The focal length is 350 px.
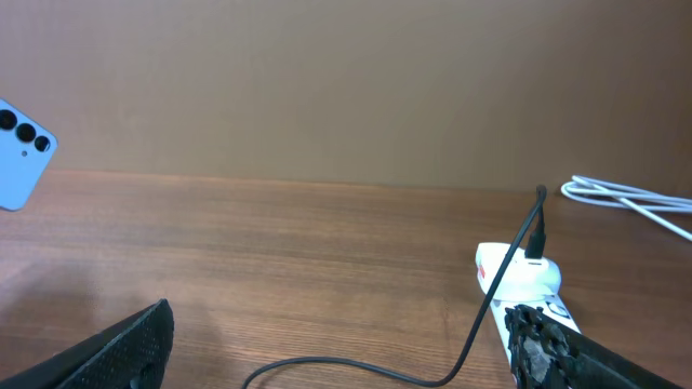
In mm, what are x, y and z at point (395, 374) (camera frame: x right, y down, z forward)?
(44, 150, 289)

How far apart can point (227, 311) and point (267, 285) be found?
5.2cm

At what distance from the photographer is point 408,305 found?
363mm

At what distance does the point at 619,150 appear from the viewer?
577 millimetres

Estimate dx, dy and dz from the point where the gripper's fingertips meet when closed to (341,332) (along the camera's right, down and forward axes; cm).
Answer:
(-0.1, 9.6, 23.5)

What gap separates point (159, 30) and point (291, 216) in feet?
1.23

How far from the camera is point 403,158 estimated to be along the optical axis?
617 millimetres

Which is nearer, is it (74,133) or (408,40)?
(408,40)

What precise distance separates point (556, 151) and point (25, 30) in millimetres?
917

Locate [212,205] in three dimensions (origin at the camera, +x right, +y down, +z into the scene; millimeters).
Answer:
(-208, 20, 562)

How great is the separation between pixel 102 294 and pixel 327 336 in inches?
9.79

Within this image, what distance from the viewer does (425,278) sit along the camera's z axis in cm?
40.3

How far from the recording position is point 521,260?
335mm

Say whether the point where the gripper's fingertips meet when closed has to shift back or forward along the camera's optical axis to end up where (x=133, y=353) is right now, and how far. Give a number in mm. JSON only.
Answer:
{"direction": "back", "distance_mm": 18}

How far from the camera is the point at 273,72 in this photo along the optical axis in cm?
57.6

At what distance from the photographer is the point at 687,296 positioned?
15.04 inches

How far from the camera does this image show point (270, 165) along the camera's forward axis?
647mm

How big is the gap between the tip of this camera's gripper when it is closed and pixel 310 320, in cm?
26.5

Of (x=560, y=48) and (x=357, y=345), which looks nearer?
(x=357, y=345)

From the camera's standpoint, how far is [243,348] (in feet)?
1.02

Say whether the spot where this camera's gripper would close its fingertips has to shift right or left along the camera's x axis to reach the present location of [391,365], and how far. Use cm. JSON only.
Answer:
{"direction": "right", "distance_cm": 4.2}

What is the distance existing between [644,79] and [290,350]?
2.080 feet

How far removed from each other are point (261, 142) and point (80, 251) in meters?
0.31

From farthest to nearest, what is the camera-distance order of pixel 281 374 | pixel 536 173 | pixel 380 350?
pixel 536 173 > pixel 380 350 > pixel 281 374

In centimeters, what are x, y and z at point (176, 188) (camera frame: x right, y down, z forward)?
(-29.4, -0.9, 62.1)

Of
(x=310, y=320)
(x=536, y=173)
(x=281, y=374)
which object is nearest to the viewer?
(x=281, y=374)

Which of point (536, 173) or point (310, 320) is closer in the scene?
point (310, 320)
